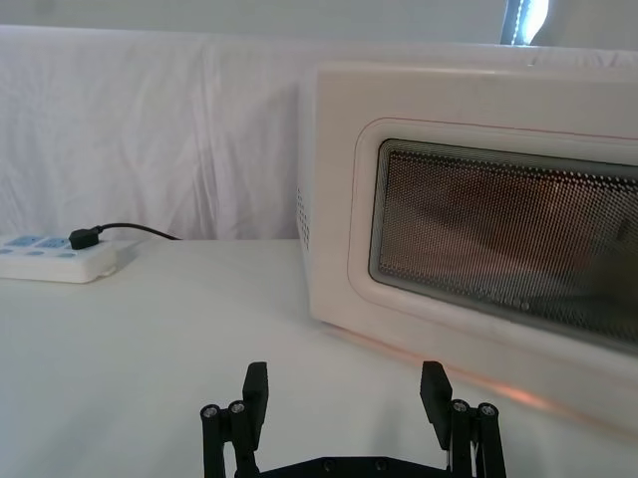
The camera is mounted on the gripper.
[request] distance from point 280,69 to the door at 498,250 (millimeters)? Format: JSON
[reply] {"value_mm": 456}
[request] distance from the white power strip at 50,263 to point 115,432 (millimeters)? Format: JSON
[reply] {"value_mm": 291}
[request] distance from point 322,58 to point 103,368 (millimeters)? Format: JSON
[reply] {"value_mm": 512}
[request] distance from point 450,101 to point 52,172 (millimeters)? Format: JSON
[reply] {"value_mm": 627}
